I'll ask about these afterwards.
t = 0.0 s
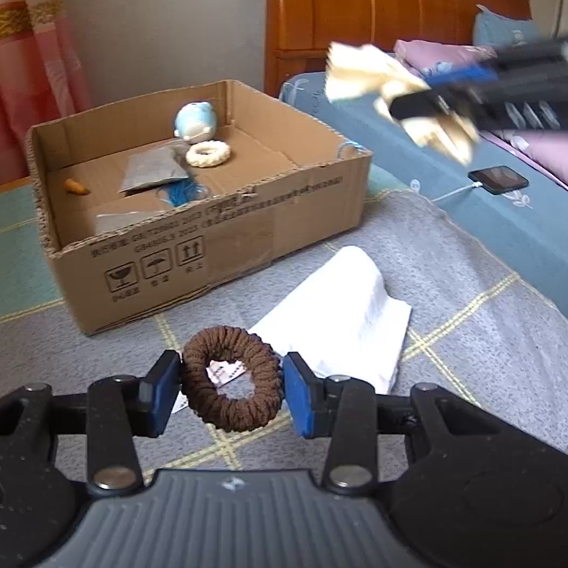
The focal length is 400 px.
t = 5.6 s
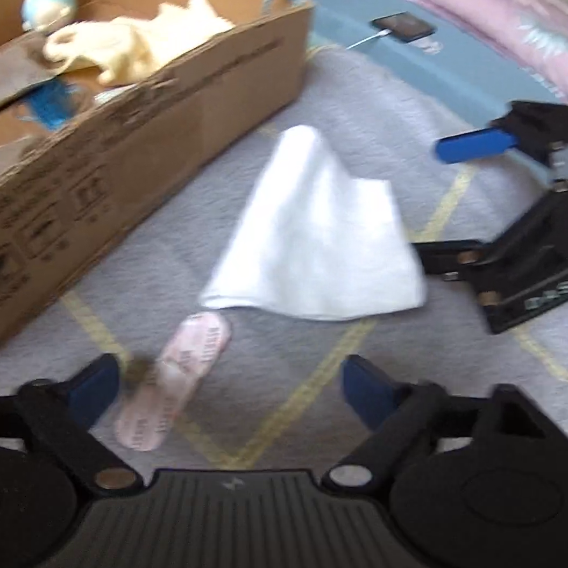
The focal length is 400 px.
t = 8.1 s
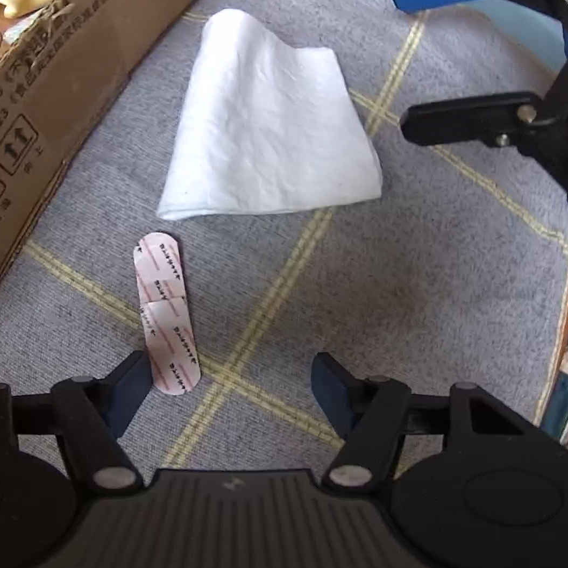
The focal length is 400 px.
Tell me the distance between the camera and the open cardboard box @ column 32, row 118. 13.4 cm
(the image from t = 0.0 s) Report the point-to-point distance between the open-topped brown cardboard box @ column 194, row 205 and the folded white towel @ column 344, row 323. 12.3 cm
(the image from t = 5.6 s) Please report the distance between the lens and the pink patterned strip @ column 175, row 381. 16.6 cm
